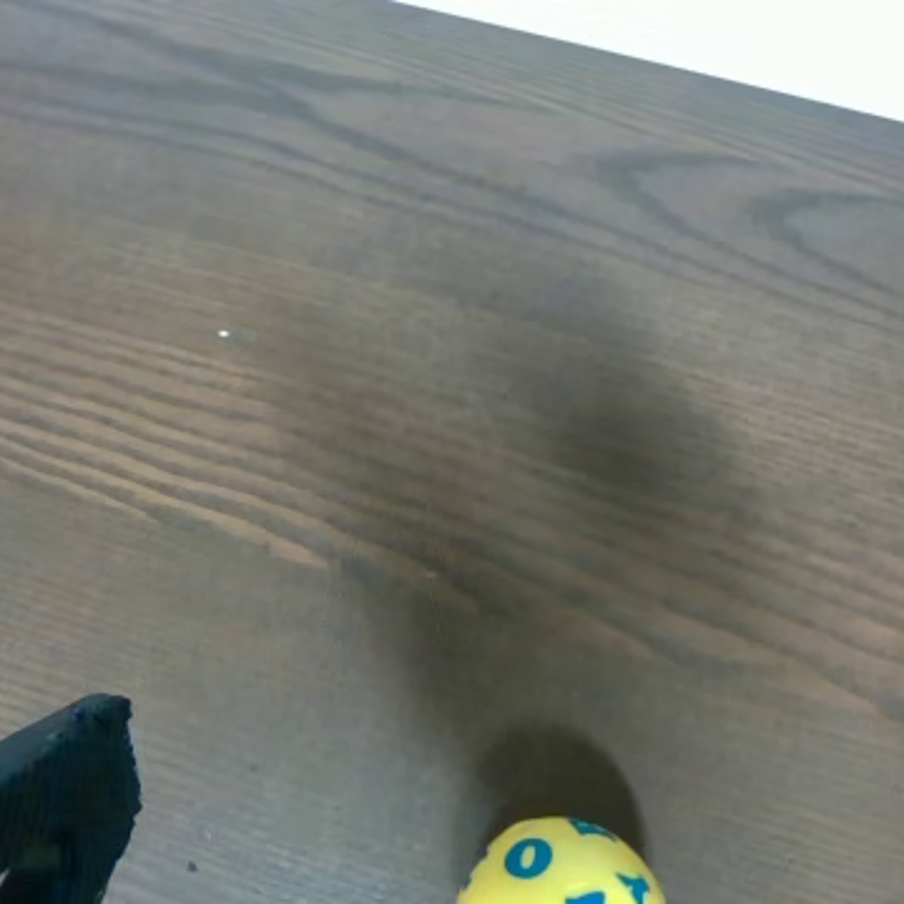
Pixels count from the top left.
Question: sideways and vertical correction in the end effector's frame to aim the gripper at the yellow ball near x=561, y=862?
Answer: right by 13 millimetres / down by 137 millimetres

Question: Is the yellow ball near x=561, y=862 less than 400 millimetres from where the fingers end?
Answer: yes

